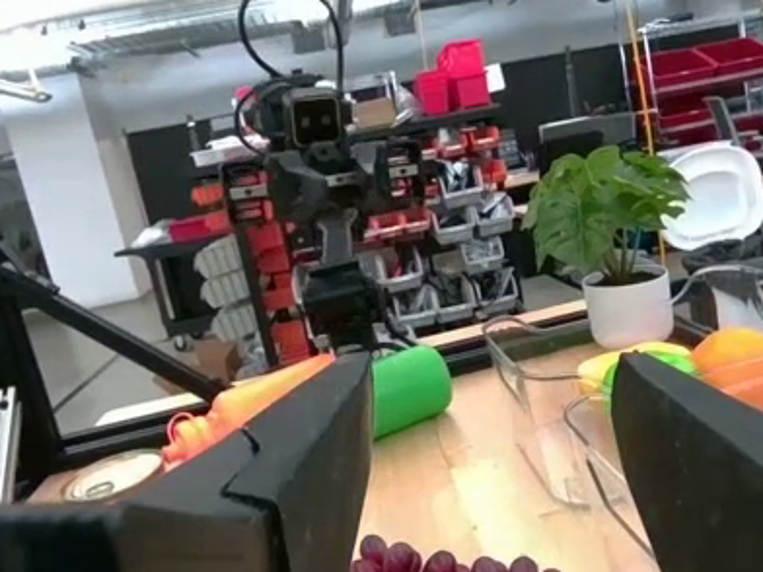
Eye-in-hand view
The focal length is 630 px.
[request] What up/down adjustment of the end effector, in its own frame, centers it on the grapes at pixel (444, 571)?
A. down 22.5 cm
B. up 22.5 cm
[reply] A. down 22.5 cm
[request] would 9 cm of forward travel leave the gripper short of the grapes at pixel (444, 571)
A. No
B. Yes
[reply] B. Yes
